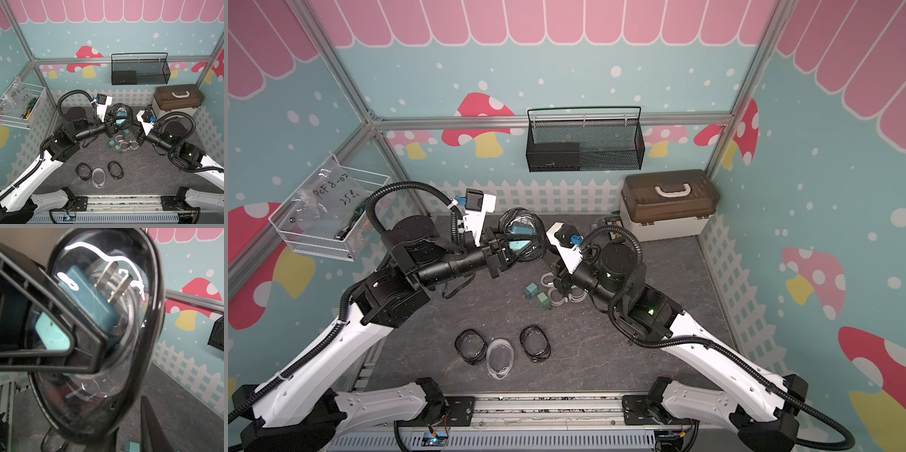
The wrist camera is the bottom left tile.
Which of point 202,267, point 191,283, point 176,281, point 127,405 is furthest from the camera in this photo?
point 176,281

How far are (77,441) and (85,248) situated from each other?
0.320 ft

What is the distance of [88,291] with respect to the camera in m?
0.06

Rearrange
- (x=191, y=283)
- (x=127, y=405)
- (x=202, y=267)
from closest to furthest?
(x=127, y=405) < (x=202, y=267) < (x=191, y=283)

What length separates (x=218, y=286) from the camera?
44.5cm

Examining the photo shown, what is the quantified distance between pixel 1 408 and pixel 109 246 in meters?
0.71

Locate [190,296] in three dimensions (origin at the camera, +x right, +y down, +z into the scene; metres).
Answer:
(0.354, -0.182, 0.517)

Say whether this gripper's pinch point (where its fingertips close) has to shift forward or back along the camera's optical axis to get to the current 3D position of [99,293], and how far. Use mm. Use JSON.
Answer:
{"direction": "back", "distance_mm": 36}

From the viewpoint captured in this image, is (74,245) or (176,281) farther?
(176,281)

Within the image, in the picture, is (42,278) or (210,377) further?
(210,377)

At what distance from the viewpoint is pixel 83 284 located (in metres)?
0.06

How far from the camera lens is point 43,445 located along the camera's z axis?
44.5 centimetres

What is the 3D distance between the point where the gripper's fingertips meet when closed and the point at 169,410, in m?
0.56

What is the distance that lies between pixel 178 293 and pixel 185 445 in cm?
58.2

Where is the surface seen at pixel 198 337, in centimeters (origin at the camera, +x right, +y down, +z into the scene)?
(41.5, -1.2, 55.5)

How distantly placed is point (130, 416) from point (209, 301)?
1.866 feet

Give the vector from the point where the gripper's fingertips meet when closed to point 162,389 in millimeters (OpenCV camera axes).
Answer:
(249, 191, 530)

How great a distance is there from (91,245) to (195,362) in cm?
69.5

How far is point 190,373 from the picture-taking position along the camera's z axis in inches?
24.55

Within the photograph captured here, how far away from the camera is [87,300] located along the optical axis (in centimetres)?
6.2

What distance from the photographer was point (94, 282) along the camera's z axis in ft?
0.21

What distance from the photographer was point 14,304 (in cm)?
7.3

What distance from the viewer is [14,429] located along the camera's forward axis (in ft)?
1.63

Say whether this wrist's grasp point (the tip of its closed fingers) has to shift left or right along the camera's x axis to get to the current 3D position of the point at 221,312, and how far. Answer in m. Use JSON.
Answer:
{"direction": "right", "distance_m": 0.433}

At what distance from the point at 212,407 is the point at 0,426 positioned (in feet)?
2.67

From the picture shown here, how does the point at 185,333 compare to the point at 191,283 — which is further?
the point at 185,333

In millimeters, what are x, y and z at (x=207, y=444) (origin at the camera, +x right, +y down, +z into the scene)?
(351, 354, 425)
